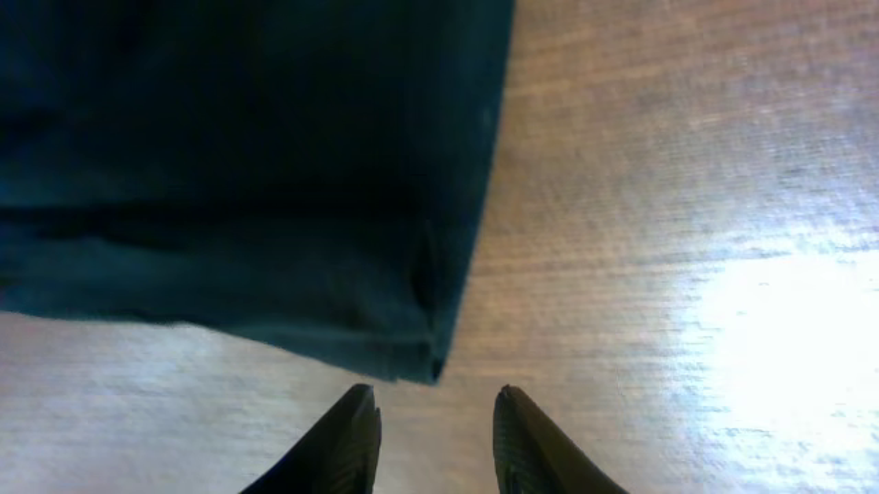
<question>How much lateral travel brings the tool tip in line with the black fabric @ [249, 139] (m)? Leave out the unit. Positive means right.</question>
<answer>-0.054</answer>
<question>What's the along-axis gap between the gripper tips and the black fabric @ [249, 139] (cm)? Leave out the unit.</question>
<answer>5.6</answer>
